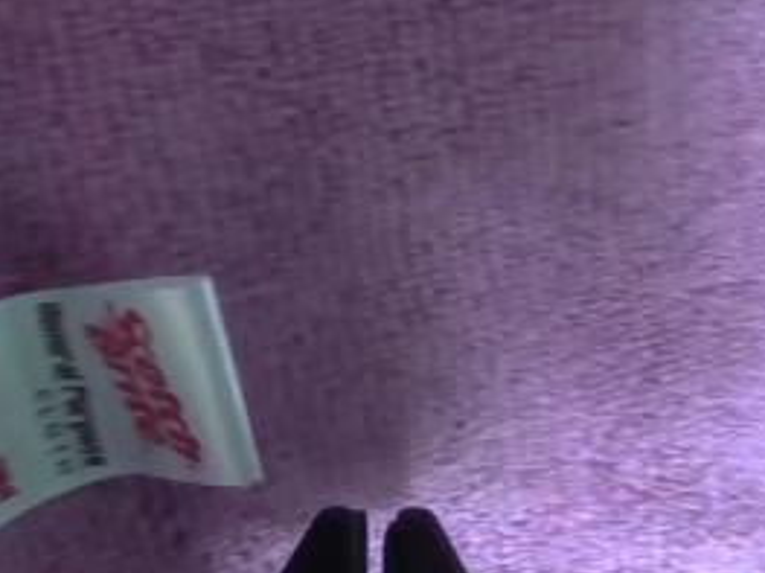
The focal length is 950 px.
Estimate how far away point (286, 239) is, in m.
0.098
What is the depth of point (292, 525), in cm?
10.6
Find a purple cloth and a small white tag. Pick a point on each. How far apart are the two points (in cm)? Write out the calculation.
Purple cloth: at (664, 47), depth ≈ 10.2 cm
Small white tag: at (56, 391), depth ≈ 9.9 cm
Difference across the image ≈ 7.4 cm
Depth difference = 10.2 - 9.9 = 0.3 cm
Straight-line distance = √(difference across the image² + depth difference²) = √(7.4² + 0.3²) = 7.4 cm
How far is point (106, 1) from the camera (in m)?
0.090
